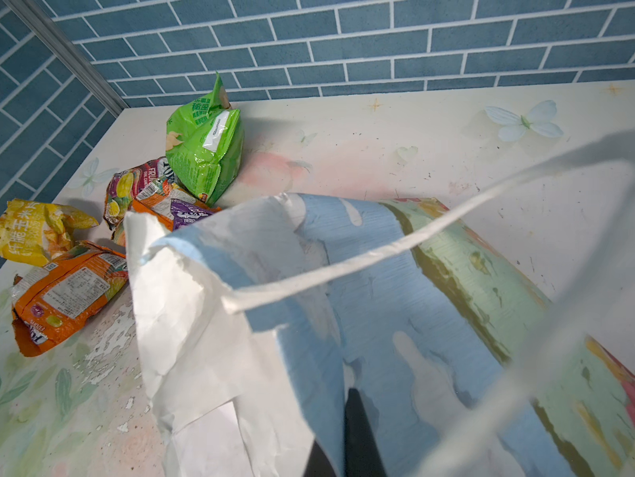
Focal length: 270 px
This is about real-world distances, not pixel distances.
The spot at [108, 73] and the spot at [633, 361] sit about 1052mm from each other.
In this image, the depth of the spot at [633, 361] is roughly 240mm.
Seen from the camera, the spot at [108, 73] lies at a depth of 697mm.
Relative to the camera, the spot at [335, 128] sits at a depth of 514mm.
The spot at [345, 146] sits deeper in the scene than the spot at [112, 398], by 121mm.
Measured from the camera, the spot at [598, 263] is 290mm away.
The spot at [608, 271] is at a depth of 284mm.
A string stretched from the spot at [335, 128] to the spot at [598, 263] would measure 431mm.
